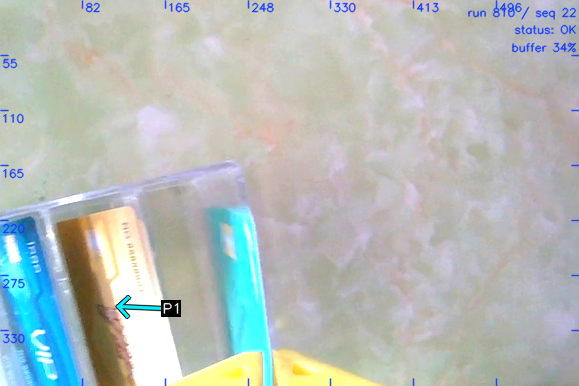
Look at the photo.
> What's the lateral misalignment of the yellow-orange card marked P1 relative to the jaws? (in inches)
2.2 inches to the left
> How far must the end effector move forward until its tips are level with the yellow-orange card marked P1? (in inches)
about 1.9 inches
